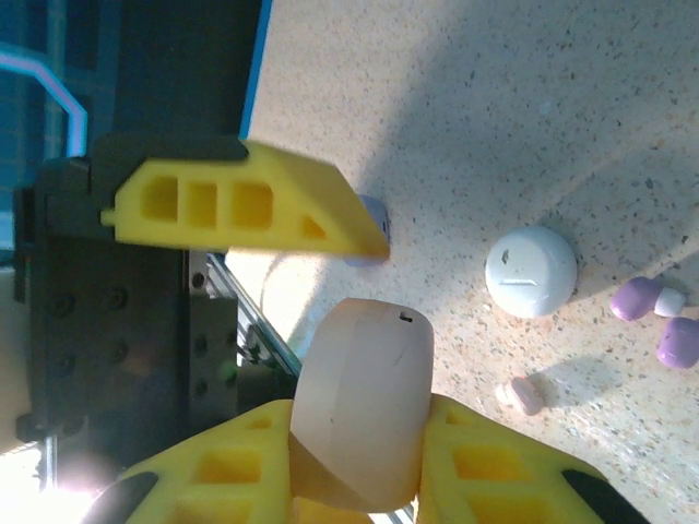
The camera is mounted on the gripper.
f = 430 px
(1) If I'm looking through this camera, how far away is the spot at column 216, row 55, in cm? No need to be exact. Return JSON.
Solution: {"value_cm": 61}
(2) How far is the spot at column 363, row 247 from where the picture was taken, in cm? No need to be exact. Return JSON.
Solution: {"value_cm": 10}
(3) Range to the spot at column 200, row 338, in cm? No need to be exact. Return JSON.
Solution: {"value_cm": 15}
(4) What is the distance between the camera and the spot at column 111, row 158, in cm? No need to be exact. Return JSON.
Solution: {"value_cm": 10}
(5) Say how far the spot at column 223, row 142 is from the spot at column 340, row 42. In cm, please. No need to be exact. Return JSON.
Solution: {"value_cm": 38}
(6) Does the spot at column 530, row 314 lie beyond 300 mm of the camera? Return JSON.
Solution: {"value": false}
